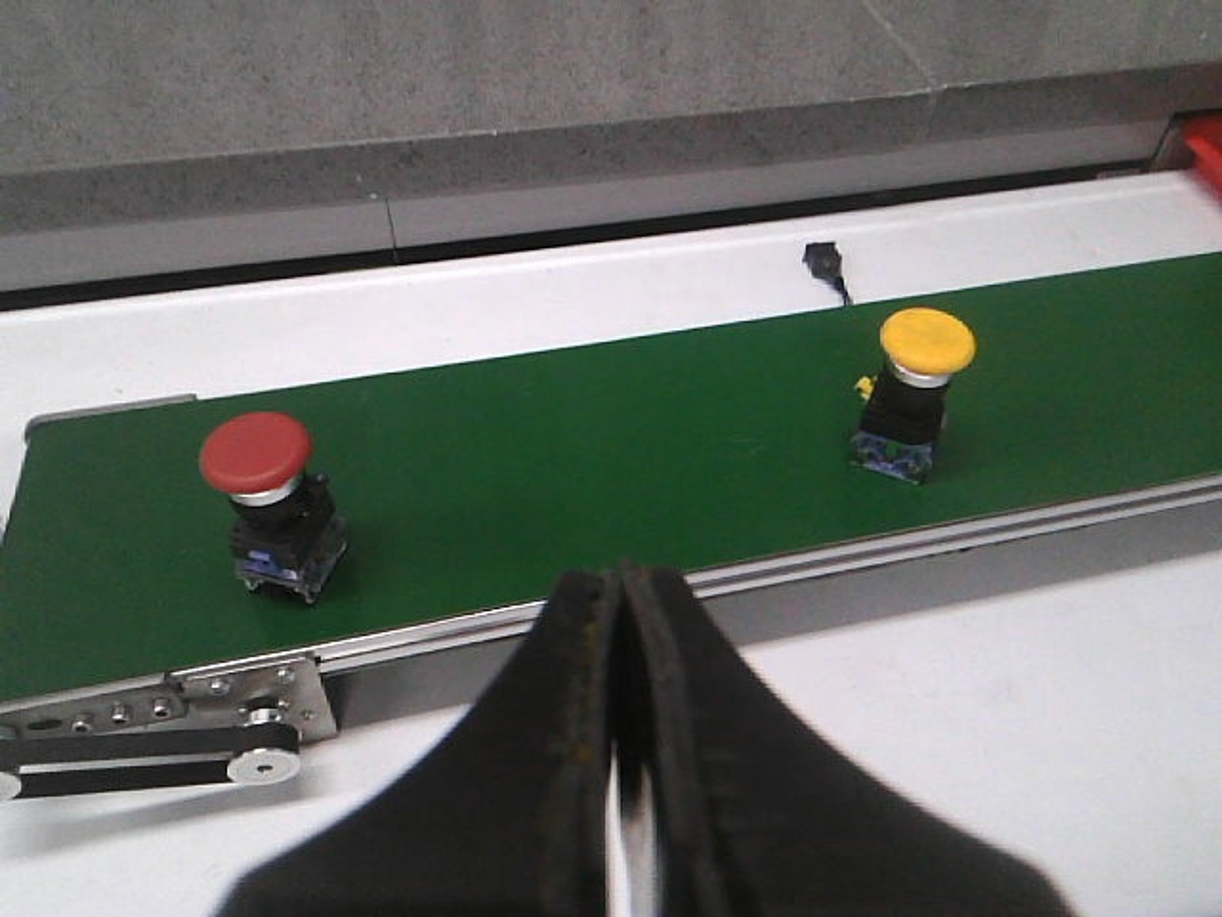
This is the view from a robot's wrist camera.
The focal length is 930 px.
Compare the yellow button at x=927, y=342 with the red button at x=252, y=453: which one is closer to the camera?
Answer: The red button is closest.
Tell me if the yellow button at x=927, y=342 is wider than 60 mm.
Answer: no
